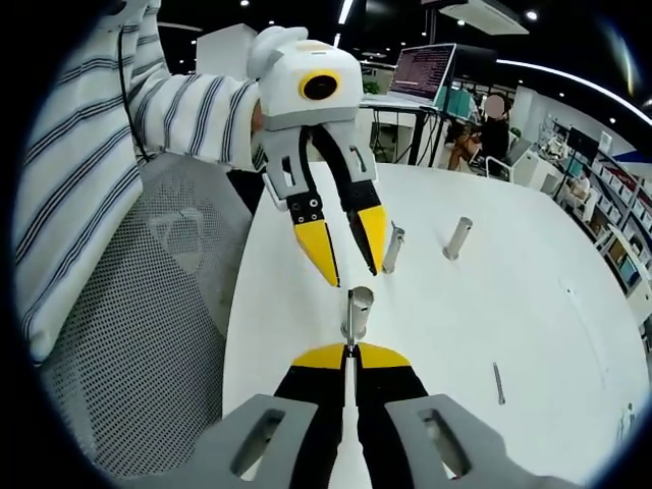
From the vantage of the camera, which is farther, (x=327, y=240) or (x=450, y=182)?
(x=450, y=182)

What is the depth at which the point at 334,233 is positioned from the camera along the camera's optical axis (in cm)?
31.4

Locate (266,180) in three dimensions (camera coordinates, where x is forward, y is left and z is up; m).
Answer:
(0.140, 0.052, 0.048)

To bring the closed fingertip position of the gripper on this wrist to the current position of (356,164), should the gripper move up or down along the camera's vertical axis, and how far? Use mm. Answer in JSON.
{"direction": "up", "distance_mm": 125}

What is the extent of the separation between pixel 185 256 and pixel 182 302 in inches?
2.04

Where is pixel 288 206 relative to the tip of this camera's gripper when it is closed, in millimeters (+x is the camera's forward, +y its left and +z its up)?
(14, 38, 90)

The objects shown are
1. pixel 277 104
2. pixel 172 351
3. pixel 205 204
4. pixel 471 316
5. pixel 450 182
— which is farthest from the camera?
pixel 450 182

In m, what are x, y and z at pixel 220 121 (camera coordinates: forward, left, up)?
(0.171, 0.124, 0.133)

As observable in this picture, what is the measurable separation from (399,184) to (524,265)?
31.3cm

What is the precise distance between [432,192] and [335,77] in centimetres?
40.0

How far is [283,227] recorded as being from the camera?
1.044 ft

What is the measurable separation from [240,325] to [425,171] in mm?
553

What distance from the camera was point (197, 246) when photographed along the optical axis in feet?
0.71

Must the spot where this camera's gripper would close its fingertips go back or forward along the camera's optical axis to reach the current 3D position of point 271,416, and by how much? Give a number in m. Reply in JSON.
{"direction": "back", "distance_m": 0.077}

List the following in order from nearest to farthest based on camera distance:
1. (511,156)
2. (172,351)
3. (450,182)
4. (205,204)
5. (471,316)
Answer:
(172,351)
(471,316)
(205,204)
(450,182)
(511,156)

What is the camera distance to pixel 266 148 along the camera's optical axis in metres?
0.14

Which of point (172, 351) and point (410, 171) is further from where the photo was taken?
point (410, 171)

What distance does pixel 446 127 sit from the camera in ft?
5.51

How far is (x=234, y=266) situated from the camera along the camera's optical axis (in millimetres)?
277

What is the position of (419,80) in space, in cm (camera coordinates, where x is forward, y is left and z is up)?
(50.8, -25.7, 54.7)

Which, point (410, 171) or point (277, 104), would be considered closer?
point (277, 104)

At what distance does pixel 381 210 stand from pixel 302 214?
5.6 cm

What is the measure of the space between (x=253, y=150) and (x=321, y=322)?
0.625ft

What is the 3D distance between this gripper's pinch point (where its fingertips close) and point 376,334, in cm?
8.8

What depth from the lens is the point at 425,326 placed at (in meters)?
0.21

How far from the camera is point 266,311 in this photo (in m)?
0.21

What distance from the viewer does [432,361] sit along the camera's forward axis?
0.18m
